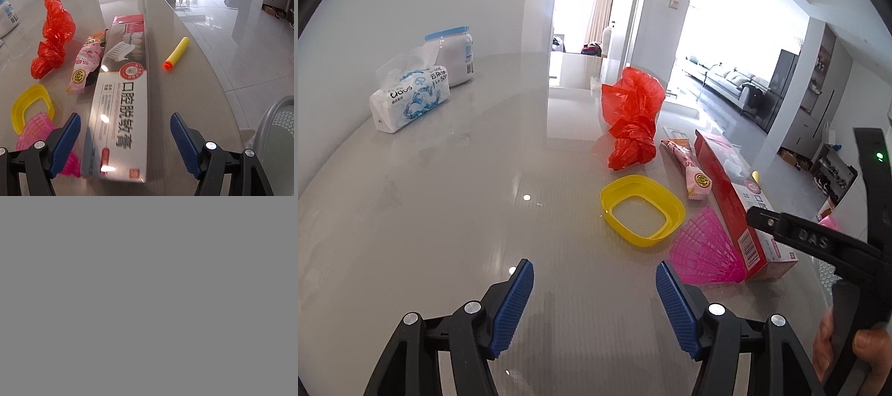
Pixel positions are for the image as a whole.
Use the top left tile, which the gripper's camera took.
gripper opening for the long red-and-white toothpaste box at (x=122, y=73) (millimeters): 52
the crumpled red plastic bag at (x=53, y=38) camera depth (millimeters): 209
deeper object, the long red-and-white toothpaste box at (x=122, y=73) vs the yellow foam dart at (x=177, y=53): yellow foam dart
